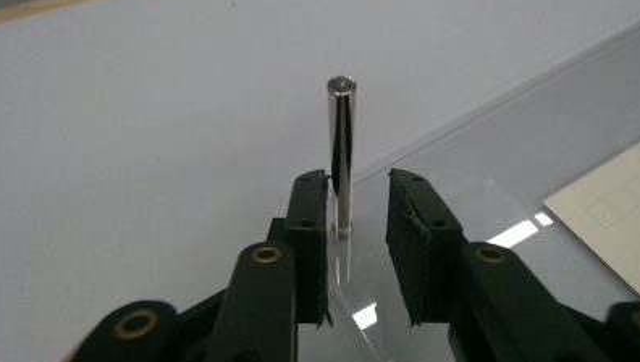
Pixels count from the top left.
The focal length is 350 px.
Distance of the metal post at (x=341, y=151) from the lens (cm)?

The metal post at (x=341, y=151) sits about 8.0 cm away.

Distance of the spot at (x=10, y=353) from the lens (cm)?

The spot at (x=10, y=353) sits about 11.4 cm away.

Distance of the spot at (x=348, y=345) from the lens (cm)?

The spot at (x=348, y=345) sits about 9.2 cm away.

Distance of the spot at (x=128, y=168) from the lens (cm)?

The spot at (x=128, y=168) sits about 15.2 cm away.

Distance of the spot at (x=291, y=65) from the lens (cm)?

The spot at (x=291, y=65) sits about 18.5 cm away.

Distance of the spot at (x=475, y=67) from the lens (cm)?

The spot at (x=475, y=67) sits about 17.6 cm away.

